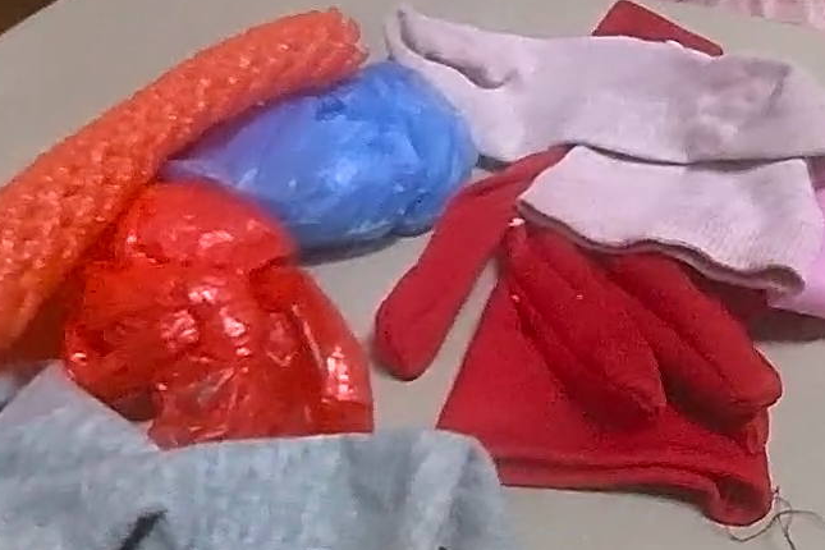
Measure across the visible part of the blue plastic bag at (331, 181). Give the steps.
True size ≈ 4.7 cm
Edges: (295, 98), (363, 251)
Size in pixels = √((363 − 295)² + (251 − 98)²) = 167 px
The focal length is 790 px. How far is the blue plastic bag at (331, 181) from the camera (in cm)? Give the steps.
Depth = focal length × true size ÷ size in pixels = 790 × 4.7 ÷ 167 = 22.2 cm
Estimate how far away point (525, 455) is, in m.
0.164
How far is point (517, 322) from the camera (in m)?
0.190
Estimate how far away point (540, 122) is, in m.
0.246
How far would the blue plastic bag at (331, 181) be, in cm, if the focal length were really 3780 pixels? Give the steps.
Depth = focal length × true size ÷ size in pixels = 3780 × 4.7 ÷ 167 = 106.4 cm
